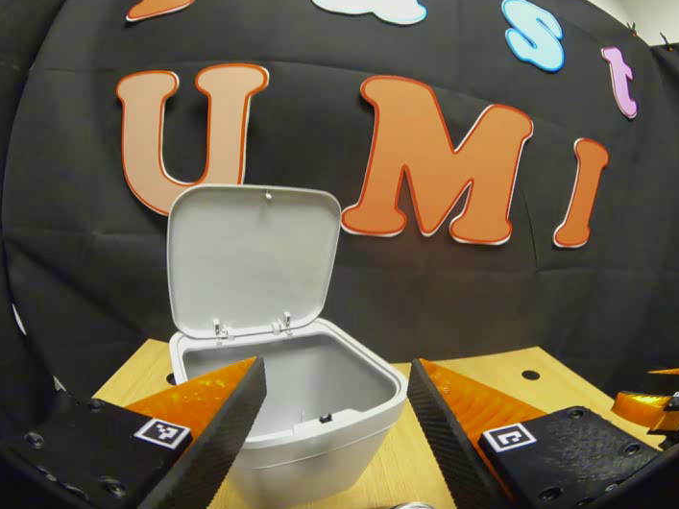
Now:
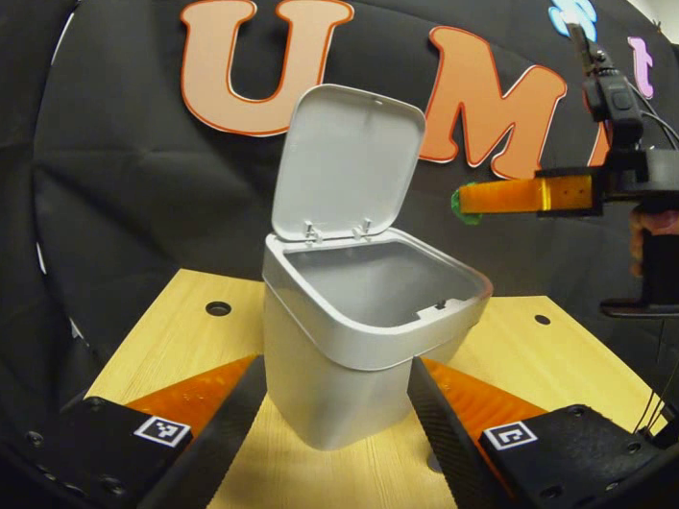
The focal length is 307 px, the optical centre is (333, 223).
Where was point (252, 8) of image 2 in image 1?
[174, 81]
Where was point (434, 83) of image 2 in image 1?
[370, 145]
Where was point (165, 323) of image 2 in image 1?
[127, 393]
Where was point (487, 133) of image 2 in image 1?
[440, 195]
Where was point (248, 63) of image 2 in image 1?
[178, 141]
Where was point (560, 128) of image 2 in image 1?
[529, 176]
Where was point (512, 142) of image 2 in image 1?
[472, 201]
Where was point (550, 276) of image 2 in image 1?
[539, 327]
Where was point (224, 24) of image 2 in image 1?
[152, 100]
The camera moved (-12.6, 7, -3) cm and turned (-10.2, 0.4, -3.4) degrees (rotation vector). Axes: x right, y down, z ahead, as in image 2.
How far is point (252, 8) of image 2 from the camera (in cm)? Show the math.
In image 1: (174, 81)
Lens distortion: too large to triangulate
Depth ~ 44.2 cm
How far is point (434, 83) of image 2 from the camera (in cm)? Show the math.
In image 1: (370, 145)
Lens distortion: too large to triangulate
Depth ~ 53.6 cm
